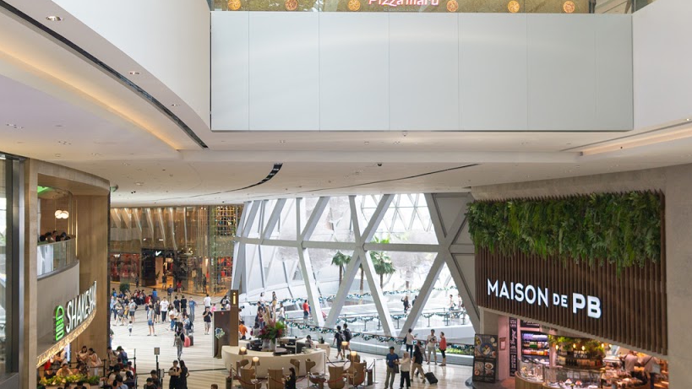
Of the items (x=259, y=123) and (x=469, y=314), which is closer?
(x=259, y=123)

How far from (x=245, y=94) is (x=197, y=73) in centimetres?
107

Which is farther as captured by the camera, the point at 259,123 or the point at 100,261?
the point at 100,261

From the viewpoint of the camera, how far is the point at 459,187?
20233 millimetres

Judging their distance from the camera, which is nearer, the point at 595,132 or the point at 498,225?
the point at 595,132

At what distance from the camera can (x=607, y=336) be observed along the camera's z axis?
14.3 m

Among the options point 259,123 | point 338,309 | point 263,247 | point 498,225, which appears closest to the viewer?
point 259,123

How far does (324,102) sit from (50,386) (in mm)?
10204

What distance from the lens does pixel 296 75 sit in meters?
9.15

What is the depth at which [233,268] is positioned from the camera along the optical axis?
43.5m

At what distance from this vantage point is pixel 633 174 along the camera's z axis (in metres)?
13.4

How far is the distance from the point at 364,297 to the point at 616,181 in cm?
2029

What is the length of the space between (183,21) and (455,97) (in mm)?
3634

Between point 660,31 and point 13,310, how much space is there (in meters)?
8.88

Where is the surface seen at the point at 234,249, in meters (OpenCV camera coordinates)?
(-6.82, 3.36, 45.01)

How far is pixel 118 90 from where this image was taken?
628 cm

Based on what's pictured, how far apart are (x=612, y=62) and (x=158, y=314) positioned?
29824 millimetres

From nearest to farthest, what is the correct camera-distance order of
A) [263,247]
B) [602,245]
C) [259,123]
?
[259,123]
[602,245]
[263,247]

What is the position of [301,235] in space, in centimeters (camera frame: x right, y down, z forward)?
(-207, 192, 3399)

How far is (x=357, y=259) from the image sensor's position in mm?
29250

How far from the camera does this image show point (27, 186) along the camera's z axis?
9984 millimetres

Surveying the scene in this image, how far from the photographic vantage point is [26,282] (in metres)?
9.90

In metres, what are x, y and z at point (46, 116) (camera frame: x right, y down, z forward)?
(-2.54, -0.67, 6.25)
